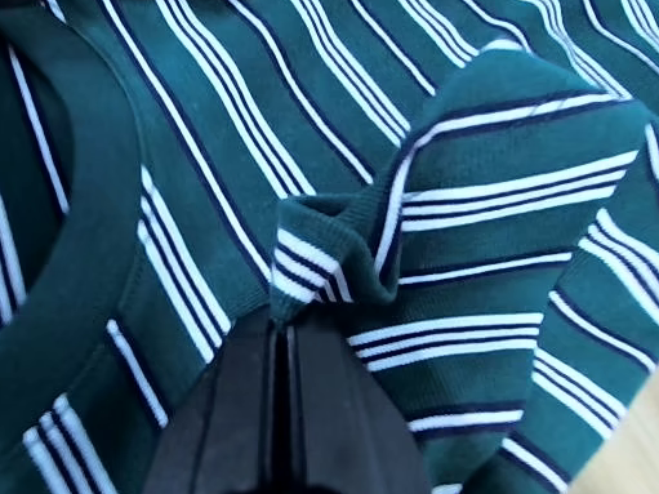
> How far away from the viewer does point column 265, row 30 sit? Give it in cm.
14.3 centimetres.
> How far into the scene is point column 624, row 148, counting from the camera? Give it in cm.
11.0 centimetres.
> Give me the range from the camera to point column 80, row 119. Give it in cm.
11.2 centimetres.
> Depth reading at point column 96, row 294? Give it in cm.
9.2 centimetres.
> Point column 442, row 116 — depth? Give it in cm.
9.6 centimetres.
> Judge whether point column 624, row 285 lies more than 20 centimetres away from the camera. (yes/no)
No.
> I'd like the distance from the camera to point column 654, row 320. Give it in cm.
10.8 centimetres.
